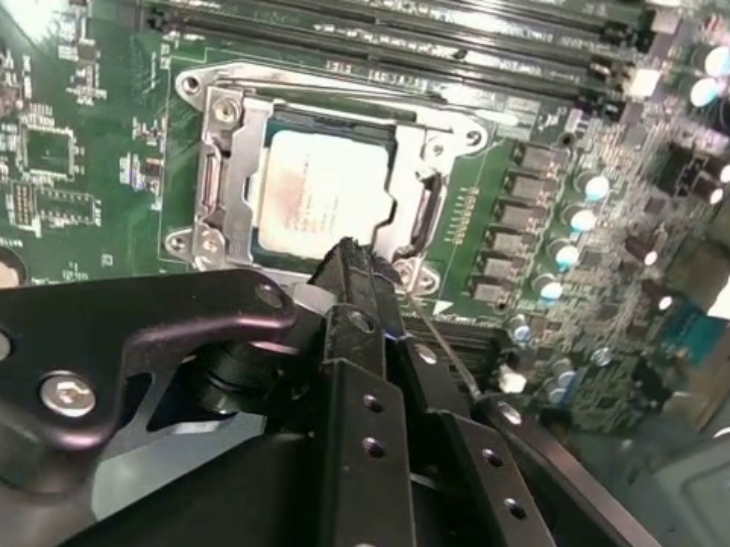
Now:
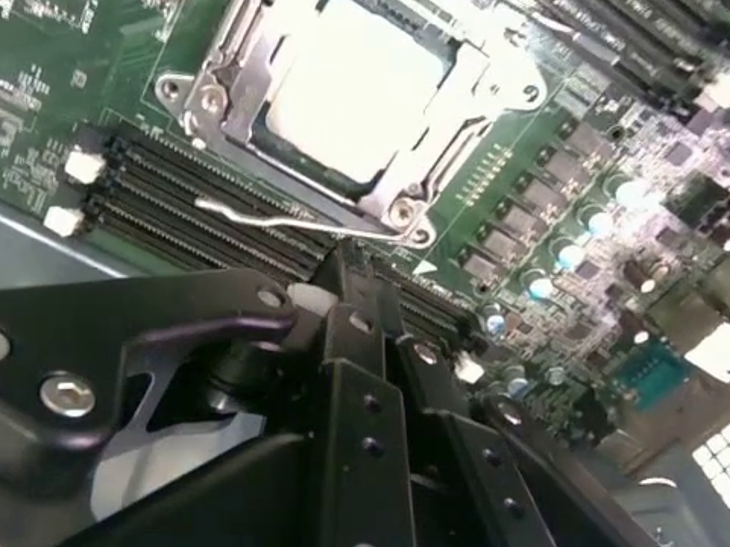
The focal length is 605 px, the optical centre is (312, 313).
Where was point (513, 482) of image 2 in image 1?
on the gripper
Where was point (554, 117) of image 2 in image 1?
[504, 148]
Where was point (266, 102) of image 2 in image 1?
[254, 229]
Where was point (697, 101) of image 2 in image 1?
[621, 96]
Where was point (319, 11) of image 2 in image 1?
[268, 147]
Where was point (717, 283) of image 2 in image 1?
[721, 231]
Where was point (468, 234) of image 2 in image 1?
[468, 267]
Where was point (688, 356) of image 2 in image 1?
[710, 311]
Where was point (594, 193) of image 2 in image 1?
[568, 195]
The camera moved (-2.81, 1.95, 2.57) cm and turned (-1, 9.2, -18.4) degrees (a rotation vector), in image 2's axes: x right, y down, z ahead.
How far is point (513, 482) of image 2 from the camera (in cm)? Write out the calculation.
Same point in image 1: it moves with the camera, so can't triangulate
Depth: about 8.9 cm
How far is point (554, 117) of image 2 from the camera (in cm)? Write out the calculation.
Same point in image 1: (504, 148)
Lens distortion: small
Without the rotation = (504, 148) rotated by (1, -9.2, 18.4) degrees = (445, 195)
Parallax in x = 445 - 554 = -109 px
Pixels from centre = 445 - 312 = 133 px
Depth = (focal length * move right - pixels from centre * move ahead) / parallax = (605 * (-2.81) - 133 * 2.57) / (-109) = (-1700.05 - 341.81) / (-109) = -2041.86 / (-109) = 18.7 cm
